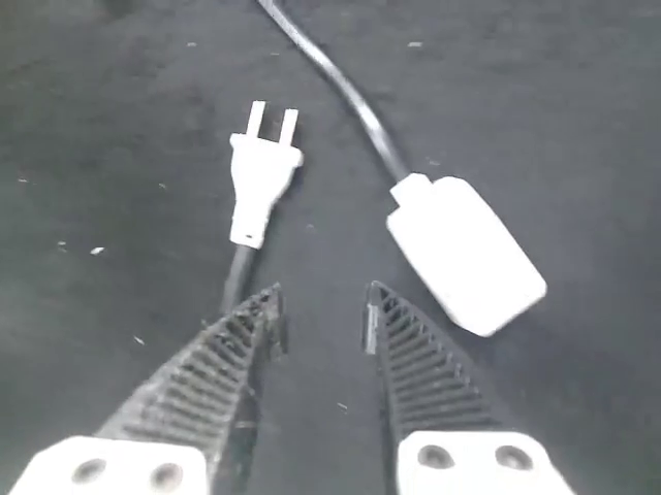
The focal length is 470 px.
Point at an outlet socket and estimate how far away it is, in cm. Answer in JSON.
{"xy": [465, 253], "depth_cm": 15.3}
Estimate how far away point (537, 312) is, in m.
0.17
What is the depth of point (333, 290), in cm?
17.7
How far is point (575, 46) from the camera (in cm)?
18.0
